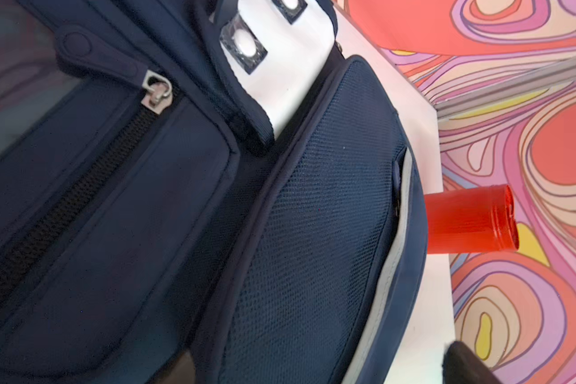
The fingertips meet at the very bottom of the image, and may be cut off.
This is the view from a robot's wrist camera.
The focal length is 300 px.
tool-frame up/down offset to the navy backpack near (151, 228): Up: 0.028 metres
the navy backpack near (151, 228) offset from the jaw tips along pointing direction: 0.033 metres
